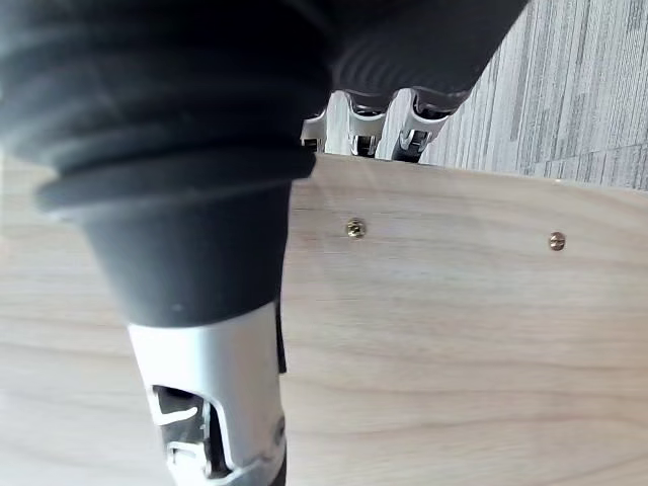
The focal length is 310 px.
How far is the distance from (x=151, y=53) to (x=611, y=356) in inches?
9.93

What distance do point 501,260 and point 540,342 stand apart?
53 mm

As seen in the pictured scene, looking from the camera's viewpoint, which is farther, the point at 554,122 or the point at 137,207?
the point at 554,122

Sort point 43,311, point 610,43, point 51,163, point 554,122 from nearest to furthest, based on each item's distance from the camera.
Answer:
point 51,163, point 43,311, point 610,43, point 554,122

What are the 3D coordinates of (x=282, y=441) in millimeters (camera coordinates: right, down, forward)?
(-9, 53, 86)

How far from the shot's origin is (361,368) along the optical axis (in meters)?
0.150

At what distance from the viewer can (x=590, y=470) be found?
0.171 meters

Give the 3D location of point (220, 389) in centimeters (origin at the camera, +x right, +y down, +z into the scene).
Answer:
(-2.0, 2.9, 6.7)

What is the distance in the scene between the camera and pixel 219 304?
64 millimetres

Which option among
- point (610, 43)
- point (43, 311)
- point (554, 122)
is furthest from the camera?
point (554, 122)

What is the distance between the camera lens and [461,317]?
16.0cm

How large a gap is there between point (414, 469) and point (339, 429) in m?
0.044

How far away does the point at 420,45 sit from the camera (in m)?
0.061

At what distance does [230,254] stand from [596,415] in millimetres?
228

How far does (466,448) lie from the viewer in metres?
0.154

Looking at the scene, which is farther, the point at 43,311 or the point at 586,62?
the point at 586,62

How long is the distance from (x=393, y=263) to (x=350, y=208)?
3.6 cm

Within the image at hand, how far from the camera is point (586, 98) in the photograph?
72.8 cm

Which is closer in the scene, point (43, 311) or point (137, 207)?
point (137, 207)

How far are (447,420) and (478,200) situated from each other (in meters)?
0.113

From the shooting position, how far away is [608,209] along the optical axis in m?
0.175

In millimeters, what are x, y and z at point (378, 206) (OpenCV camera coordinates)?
(32, -24, 152)

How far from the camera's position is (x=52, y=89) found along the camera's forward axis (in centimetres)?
4.8
